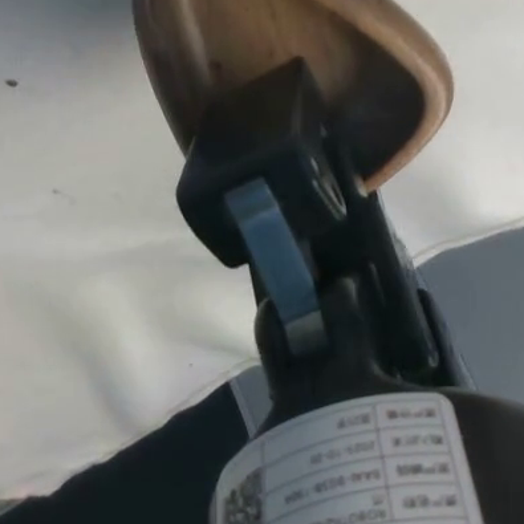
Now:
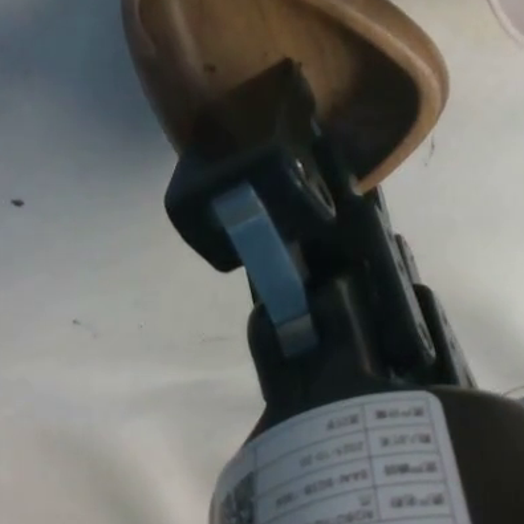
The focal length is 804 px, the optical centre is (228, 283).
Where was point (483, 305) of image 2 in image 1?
[432, 173]
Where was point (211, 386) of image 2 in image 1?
[176, 246]
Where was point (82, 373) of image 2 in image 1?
[58, 236]
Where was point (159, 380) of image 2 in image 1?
[129, 241]
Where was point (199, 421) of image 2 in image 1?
[162, 276]
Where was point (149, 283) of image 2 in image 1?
[129, 157]
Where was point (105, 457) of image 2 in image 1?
[72, 307]
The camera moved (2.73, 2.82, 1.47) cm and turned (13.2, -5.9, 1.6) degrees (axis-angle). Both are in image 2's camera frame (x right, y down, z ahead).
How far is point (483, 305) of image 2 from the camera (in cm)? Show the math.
In image 1: (432, 173)
Lens distortion: small
With the camera's turn undone = (432, 173) rotated by (-13.2, 5.9, -1.6) degrees = (521, 352)
Disparity in y = 352 - 305 = 47 px
Pixels from centre = 352 - 283 = 69 px
Depth = (focal length · move down - pixels from centre · move ahead) / disparity = (804 · 2.82 - 69 · 1.47) / 47 = (2267.28 - 101.43) / 47 = 2165.85 / 47 = 46.1 cm
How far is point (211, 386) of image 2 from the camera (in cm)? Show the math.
In image 1: (176, 246)
Lens distortion: small
With the camera's turn undone = (176, 246) rotated by (-13.2, 5.9, -1.6) degrees = (261, 433)
Disparity in x = 261 - 211 = 50 px
Pixels from centre = 261 - 228 = 33 px
Depth = (focal length · move right - pixels from centre · move ahead) / disparity = (804 · 2.73 - 33 · 1.47) / 50 = (2194.92 - 48.51) / 50 = 2146.41 / 50 = 42.9 cm
